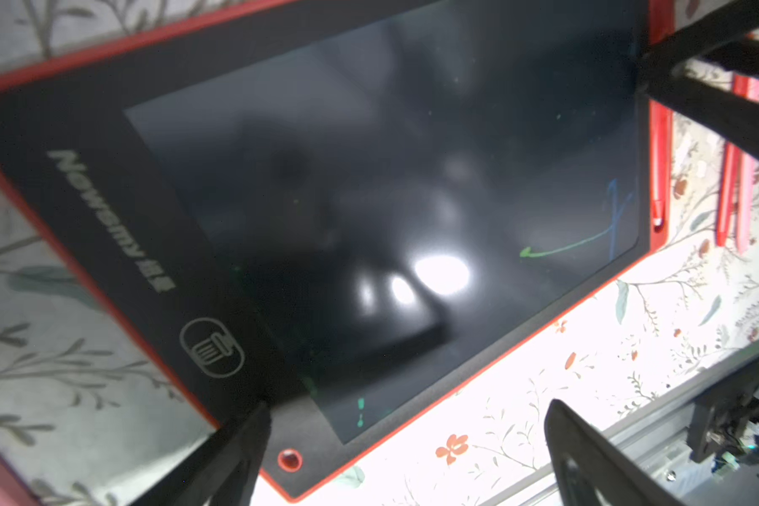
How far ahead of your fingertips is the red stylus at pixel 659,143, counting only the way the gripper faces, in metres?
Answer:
0.083m.
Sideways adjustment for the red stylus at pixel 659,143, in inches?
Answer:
Maybe 4.9in right.
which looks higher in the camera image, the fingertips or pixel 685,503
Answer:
The fingertips are higher in the camera image.
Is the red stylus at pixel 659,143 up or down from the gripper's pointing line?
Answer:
The gripper should go up.
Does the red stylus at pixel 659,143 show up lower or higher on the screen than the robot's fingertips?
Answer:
The red stylus at pixel 659,143 is higher in the 2D image.
